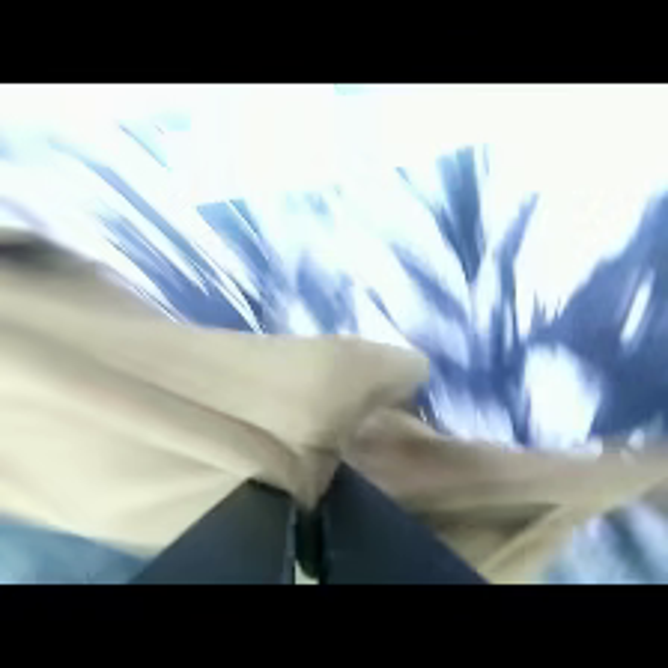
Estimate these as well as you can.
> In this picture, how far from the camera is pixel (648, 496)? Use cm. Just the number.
25.0
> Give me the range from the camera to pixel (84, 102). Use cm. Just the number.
26.2
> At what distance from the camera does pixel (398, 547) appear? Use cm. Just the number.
10.7
